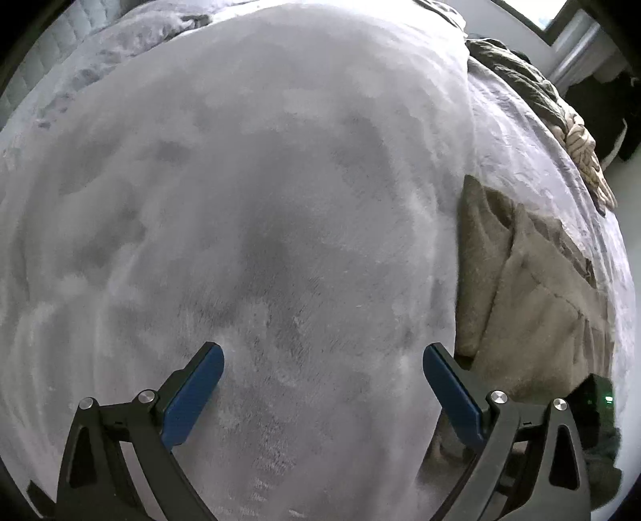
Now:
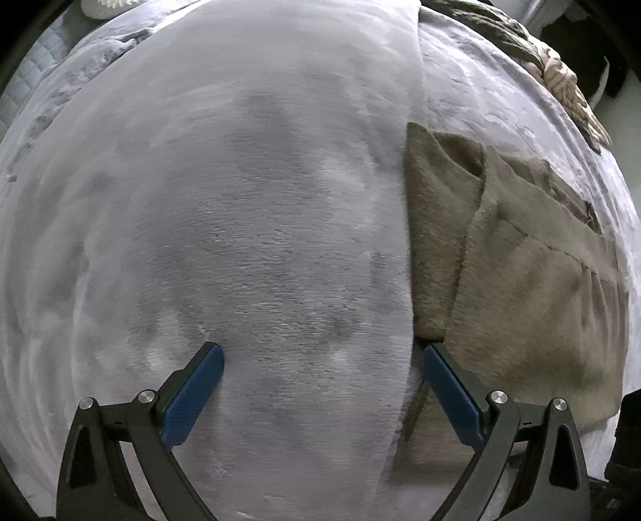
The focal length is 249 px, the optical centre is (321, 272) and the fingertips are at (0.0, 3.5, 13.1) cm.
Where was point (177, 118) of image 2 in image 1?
[266, 112]
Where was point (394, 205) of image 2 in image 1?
[449, 242]
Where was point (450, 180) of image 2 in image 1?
[490, 229]
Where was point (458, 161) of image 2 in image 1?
[494, 213]
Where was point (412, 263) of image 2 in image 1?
[459, 292]
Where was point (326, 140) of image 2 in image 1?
[410, 175]
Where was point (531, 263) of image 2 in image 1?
[541, 306]
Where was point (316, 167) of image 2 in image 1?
[405, 198]
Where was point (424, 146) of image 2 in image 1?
[476, 197]
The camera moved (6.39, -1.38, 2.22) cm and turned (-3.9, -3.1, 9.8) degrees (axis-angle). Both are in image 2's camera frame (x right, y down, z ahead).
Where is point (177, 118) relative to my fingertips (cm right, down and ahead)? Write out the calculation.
Match in image 1: (266, 112)
Lens distortion: too large to triangulate
Depth by eye ≈ 14.6 cm
Right of the camera ≈ -11.6 cm
Down from the camera ≈ -12.4 cm
Offset = (right, down, depth) - fingertips = (-11.6, -12.4, 14.6) - (0.0, 3.5, 13.1) = (-11.6, -15.9, 1.5) cm
Would closing now pinch that exact spot? no
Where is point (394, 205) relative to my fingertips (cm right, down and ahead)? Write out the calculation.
Match in image 1: (449, 242)
Lens distortion: too large to triangulate
Depth by eye ≈ 15.4 cm
Right of the camera ≈ 4.7 cm
Down from the camera ≈ -4.4 cm
Offset = (right, down, depth) - fingertips = (4.7, -4.4, 15.4) - (0.0, 3.5, 13.1) = (4.7, -7.9, 2.3) cm
Would closing now pinch that exact spot? no
